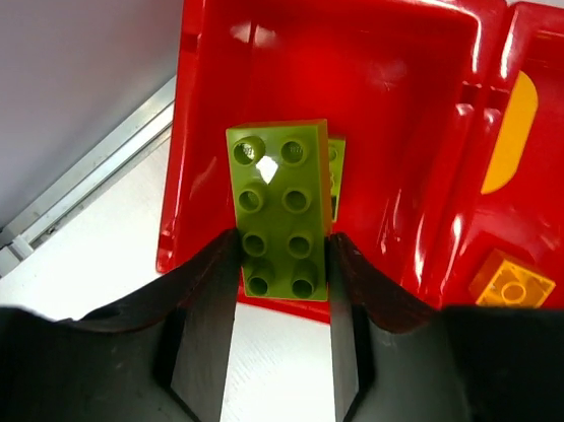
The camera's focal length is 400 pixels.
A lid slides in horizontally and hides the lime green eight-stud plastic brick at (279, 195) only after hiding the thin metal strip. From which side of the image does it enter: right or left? Left.
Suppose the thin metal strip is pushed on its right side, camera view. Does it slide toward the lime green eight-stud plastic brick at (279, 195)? No.
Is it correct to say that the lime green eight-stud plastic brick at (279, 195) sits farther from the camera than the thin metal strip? No.
